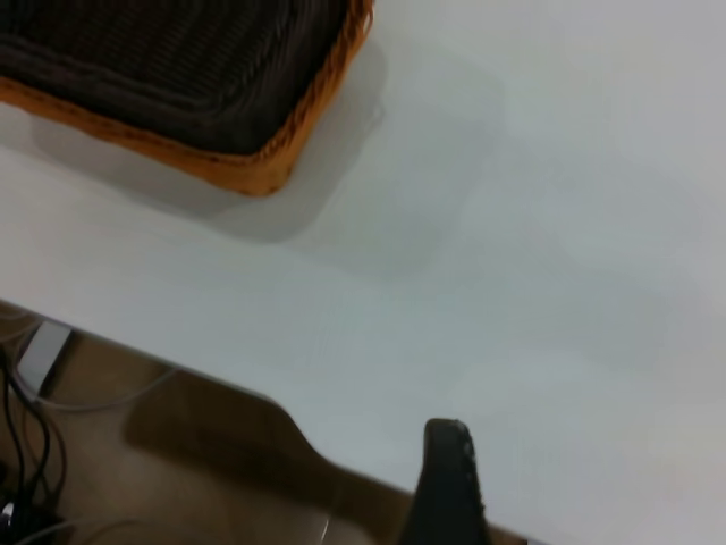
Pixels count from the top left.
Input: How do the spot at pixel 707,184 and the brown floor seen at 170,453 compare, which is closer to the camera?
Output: spot at pixel 707,184
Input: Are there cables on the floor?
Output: Yes, on the left.
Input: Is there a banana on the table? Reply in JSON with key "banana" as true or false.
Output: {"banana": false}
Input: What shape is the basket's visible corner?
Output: Rounded
